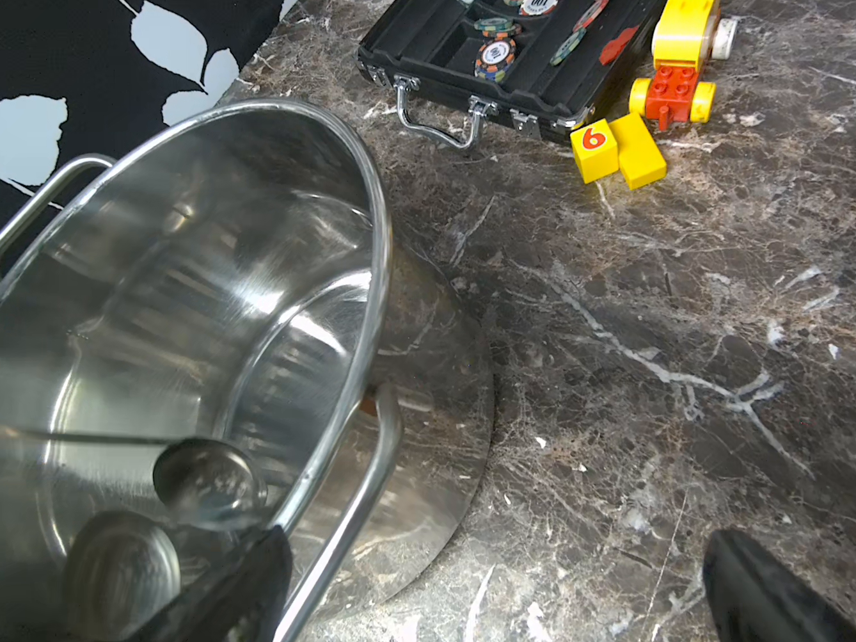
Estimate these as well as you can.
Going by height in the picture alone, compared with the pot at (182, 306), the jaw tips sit lower.
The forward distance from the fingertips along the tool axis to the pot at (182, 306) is 20.9 centimetres.
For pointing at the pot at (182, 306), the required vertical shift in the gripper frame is down.
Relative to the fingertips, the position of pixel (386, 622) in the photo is lower.
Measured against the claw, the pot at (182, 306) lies left.
